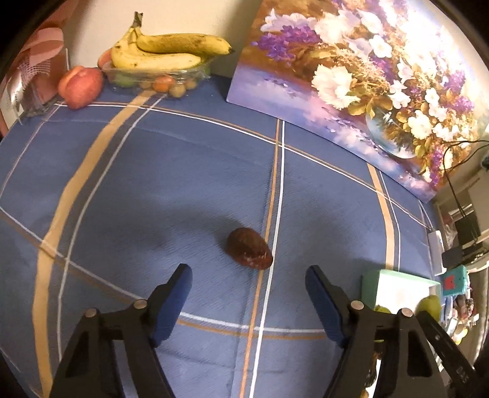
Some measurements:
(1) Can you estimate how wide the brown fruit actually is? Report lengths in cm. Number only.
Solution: 2.9
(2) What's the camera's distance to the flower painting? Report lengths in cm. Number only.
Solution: 18.3
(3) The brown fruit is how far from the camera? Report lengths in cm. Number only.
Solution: 14.8
